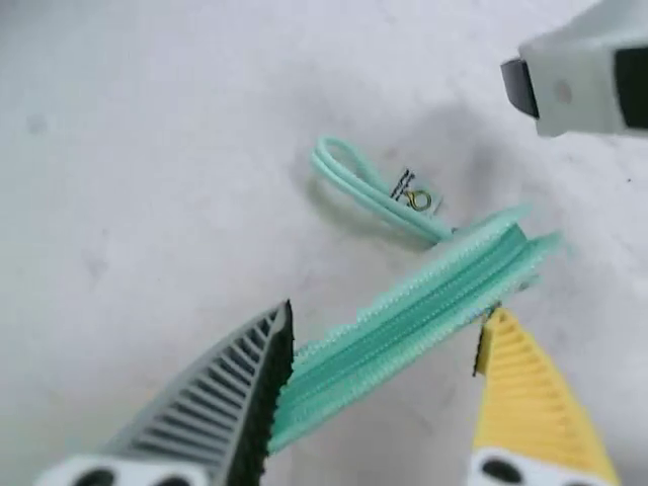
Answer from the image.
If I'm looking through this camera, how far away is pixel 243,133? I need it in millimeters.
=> 290 millimeters
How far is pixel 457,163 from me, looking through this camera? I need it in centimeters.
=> 27.7 centimeters
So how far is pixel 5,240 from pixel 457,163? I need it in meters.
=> 0.278 meters
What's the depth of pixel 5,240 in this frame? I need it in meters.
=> 0.279 meters
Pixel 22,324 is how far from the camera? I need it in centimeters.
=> 26.4 centimeters
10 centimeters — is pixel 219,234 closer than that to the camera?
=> No
